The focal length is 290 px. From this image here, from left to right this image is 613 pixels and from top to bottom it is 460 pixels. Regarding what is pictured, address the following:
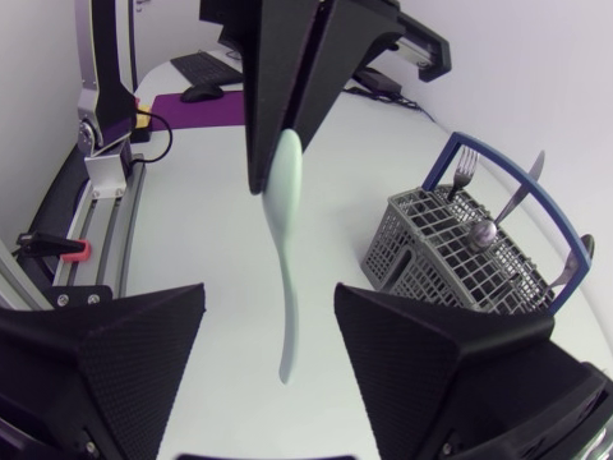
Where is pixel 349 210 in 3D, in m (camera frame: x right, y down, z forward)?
(0.071, -0.032, 0.480)

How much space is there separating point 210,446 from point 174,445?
3.5 cm

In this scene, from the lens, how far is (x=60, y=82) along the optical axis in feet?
4.051

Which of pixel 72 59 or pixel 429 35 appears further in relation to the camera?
pixel 72 59

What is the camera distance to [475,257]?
0.895ft

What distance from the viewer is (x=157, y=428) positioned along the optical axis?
67 mm

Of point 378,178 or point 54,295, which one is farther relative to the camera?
point 378,178

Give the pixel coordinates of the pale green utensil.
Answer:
[282, 248]

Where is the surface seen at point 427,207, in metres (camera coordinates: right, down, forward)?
(0.140, -0.024, 0.315)

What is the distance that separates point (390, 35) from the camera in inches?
3.58

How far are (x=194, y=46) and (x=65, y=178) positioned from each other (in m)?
1.656

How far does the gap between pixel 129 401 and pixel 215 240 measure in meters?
0.342

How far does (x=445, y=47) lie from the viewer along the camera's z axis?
0.115 m

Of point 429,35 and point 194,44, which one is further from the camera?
point 194,44

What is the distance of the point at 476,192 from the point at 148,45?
9.141 ft

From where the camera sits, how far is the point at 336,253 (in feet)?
1.335

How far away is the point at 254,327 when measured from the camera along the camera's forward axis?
30.8 cm

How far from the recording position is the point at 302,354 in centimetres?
29.6
